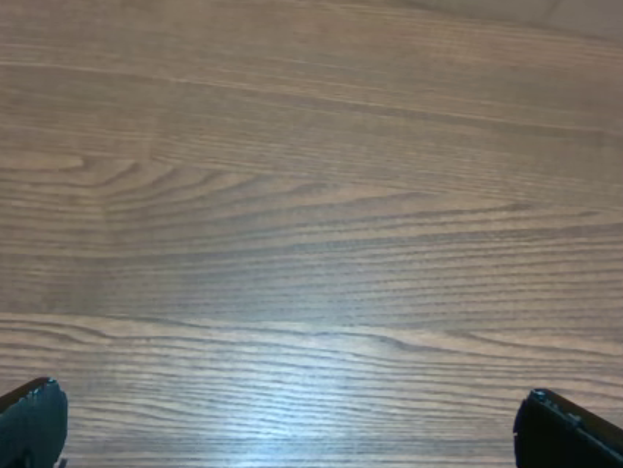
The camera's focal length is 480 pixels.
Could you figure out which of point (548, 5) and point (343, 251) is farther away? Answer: Point (548, 5), by depth.
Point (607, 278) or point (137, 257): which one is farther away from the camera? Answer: Point (607, 278), I'd say.
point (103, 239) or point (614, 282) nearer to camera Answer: Pretty sure it's point (103, 239).
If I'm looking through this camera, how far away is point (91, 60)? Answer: I'd estimate 15.4 inches.
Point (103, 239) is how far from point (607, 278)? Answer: Just about 15.9 inches.
